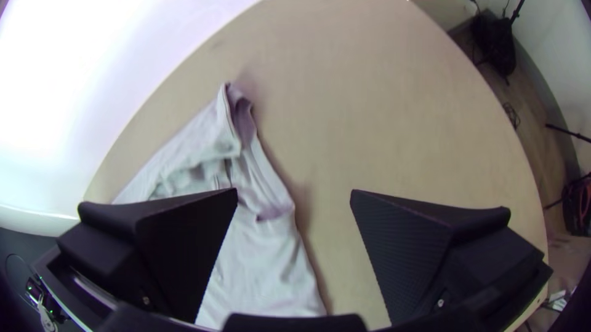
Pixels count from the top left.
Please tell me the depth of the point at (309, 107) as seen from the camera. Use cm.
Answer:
26.2 cm.
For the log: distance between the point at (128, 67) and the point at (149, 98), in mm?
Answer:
98 mm.
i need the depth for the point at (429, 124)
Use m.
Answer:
0.207 m.
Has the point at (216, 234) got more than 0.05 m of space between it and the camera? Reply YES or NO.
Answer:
YES.
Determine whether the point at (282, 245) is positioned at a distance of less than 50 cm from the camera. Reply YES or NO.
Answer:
YES.
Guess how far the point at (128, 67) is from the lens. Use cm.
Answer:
33.4 cm.
